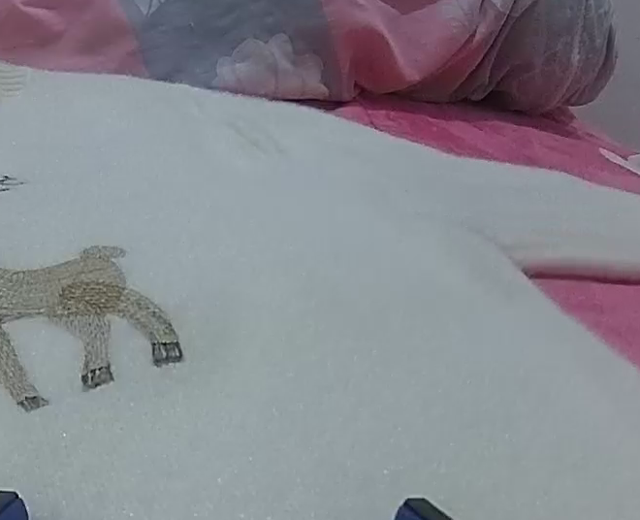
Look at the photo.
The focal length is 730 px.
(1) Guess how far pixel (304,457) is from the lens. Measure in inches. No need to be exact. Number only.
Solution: 7
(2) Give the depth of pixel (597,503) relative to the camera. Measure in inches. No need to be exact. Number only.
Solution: 7
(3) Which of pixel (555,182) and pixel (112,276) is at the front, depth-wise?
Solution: pixel (112,276)
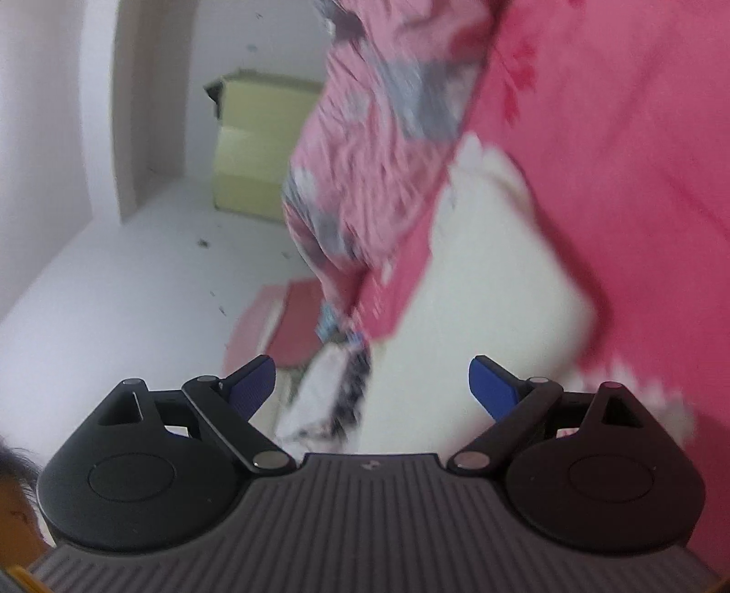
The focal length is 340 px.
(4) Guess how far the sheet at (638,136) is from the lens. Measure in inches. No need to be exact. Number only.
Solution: 5
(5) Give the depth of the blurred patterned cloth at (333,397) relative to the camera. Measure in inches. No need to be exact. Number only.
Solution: 31
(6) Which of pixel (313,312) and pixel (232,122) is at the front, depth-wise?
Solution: pixel (313,312)
